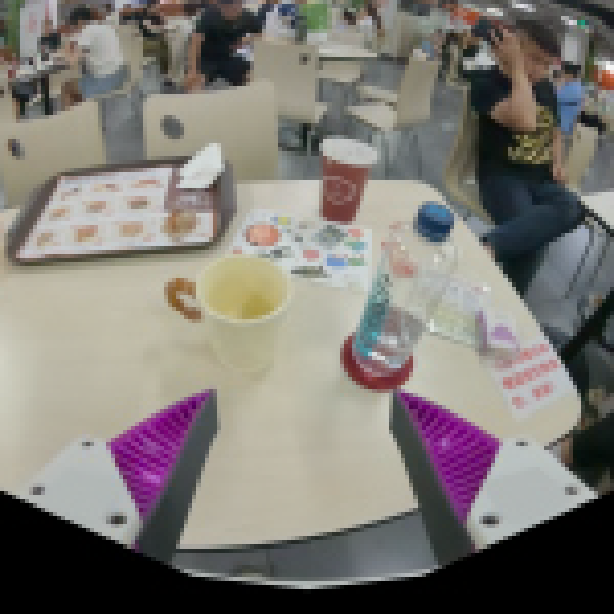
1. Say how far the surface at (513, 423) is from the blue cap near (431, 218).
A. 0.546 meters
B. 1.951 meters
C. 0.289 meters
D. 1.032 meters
C
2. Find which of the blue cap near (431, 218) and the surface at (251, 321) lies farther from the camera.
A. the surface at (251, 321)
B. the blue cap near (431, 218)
A
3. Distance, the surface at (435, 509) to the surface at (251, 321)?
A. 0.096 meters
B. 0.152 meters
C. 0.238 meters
C
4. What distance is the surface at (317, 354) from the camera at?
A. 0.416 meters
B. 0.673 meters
A
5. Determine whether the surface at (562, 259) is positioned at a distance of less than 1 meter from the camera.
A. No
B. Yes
A
